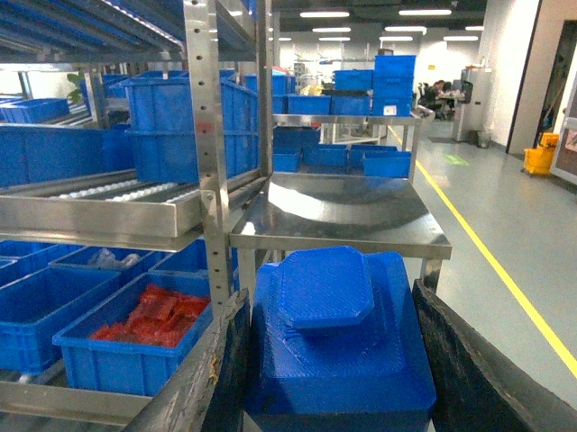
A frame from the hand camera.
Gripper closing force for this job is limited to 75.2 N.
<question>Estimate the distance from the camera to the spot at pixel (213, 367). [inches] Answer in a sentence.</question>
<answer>It's roughly 2.7 inches from the lens.</answer>
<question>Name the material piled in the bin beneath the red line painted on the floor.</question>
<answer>The floor line is yellow, not red.</answer>
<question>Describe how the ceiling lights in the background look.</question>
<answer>Bright white strips, switched on.</answer>
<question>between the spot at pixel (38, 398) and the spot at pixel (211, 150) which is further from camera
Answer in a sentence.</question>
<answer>The spot at pixel (38, 398) is more distant.</answer>
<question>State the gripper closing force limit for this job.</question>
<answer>The gripper closing force limit is 75.2 N.</answer>
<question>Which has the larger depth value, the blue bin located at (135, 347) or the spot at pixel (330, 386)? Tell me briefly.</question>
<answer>Farther: the blue bin located at (135, 347)</answer>
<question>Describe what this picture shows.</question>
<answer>A gripper's dark fingers are around a blue object in a workshop or warehouse with metal shelving, a metal table and many blue bins.</answer>
